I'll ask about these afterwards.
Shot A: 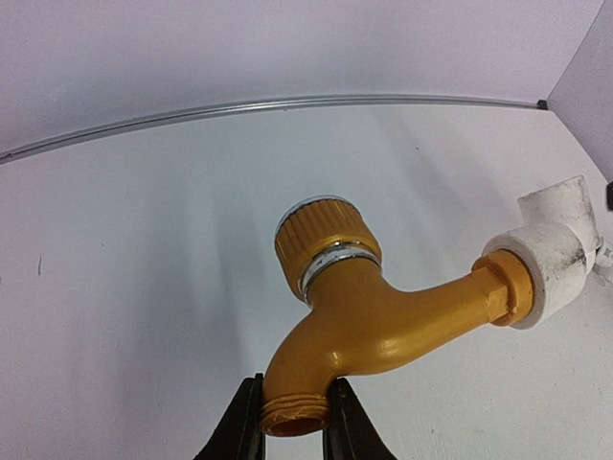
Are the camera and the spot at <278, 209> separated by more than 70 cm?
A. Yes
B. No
B
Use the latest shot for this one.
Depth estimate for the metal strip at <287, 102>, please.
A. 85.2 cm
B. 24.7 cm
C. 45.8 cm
C
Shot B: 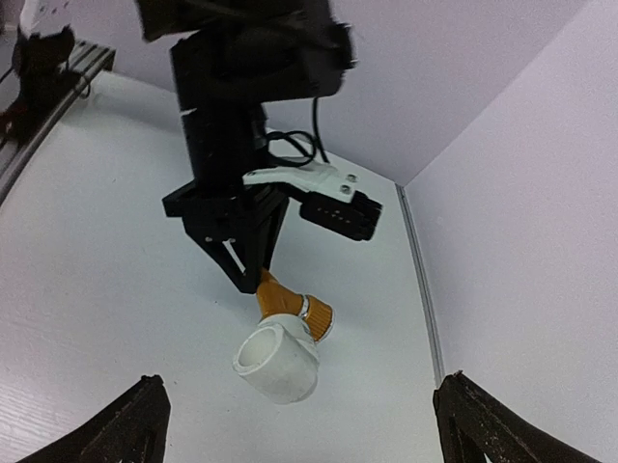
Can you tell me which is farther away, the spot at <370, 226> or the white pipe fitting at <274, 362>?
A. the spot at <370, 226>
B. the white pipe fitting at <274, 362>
A
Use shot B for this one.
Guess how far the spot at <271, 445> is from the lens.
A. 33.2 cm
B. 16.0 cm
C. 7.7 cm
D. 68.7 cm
A
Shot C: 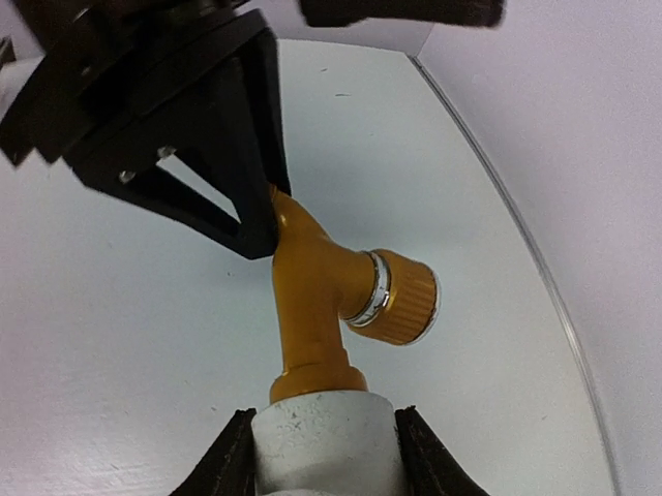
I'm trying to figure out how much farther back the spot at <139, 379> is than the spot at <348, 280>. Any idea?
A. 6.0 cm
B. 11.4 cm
B
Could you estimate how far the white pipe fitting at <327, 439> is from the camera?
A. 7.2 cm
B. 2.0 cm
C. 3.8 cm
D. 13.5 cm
A
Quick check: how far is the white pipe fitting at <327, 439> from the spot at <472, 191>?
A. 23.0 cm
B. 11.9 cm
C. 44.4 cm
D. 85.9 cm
C
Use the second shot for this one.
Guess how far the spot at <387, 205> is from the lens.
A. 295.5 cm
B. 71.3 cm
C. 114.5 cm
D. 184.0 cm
B
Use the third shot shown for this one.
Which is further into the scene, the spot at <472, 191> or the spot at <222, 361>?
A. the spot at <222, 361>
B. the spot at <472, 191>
B
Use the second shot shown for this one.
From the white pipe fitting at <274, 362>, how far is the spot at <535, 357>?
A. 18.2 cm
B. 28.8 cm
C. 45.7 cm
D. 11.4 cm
C
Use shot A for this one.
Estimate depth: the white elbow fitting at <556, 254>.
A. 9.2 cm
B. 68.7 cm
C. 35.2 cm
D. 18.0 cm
A
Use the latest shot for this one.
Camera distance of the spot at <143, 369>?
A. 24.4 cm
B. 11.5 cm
A
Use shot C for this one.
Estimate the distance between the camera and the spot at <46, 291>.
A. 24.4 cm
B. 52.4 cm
A
